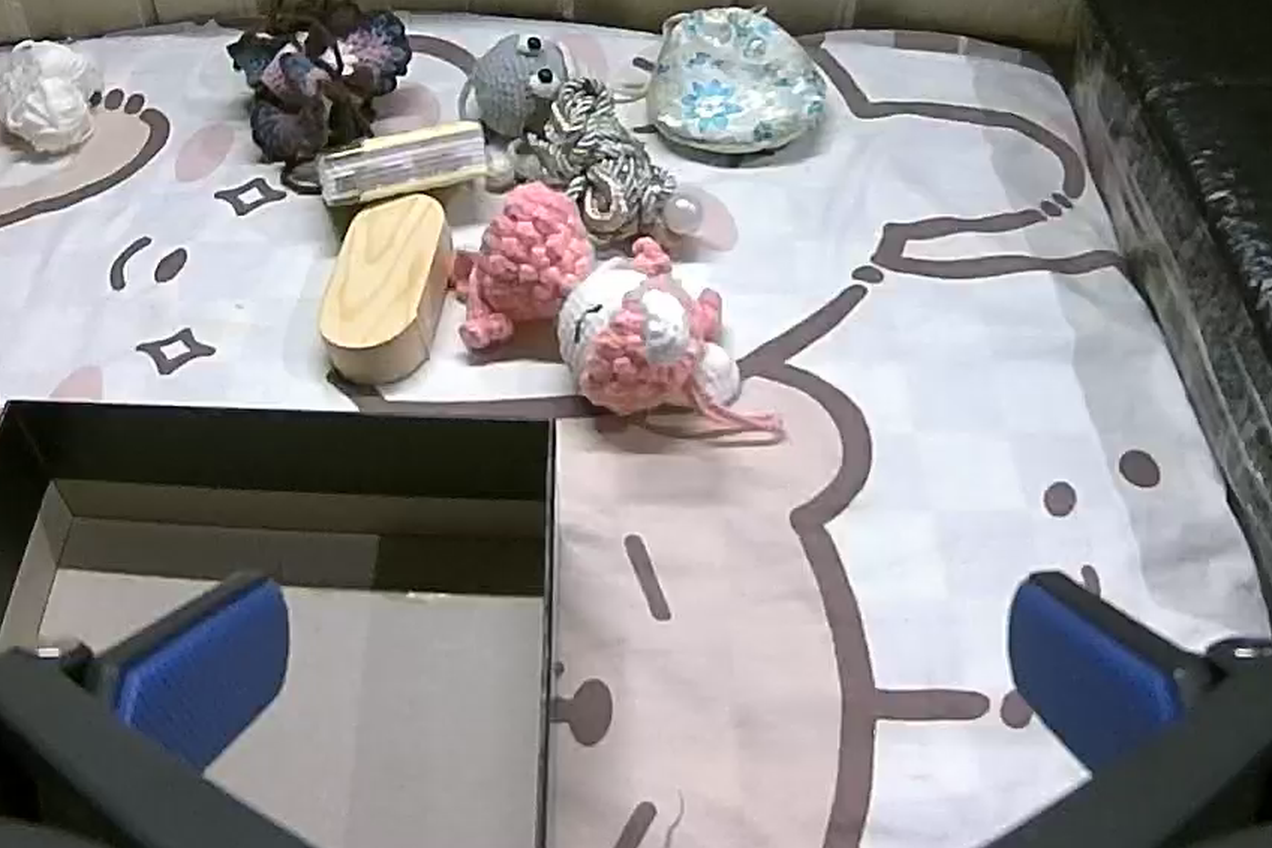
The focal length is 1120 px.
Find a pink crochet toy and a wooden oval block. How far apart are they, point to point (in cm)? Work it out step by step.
Pink crochet toy: pixel (538, 250), depth ≈ 42.5 cm
Wooden oval block: pixel (388, 285), depth ≈ 44.2 cm
Gap in the image plane ≈ 6.4 cm
Depth gap = 44.2 − 42.5 = 1.7 cm
Straight-line distance = √(gap in the image plane² + depth gap²) = √(6.4² + 1.7²) = 6.6 cm
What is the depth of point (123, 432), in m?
0.346
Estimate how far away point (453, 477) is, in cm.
36.3
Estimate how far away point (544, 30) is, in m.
0.592
